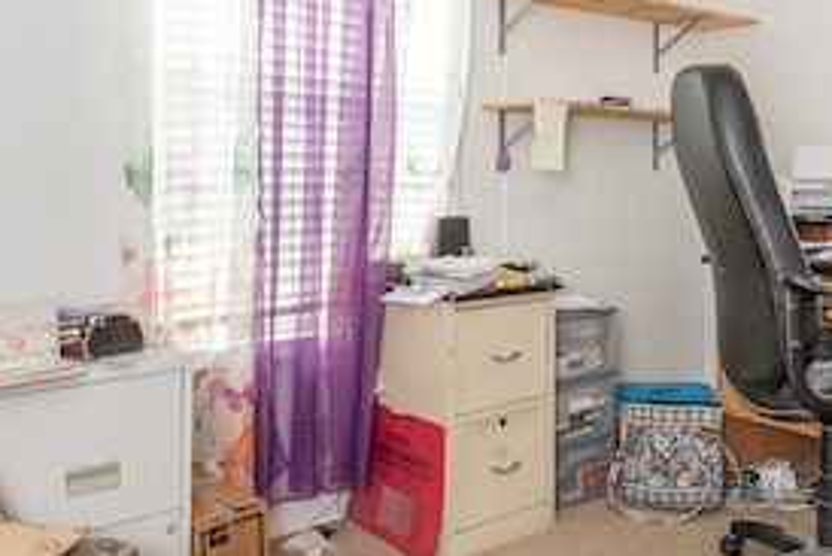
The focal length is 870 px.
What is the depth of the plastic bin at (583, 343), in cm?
290.6
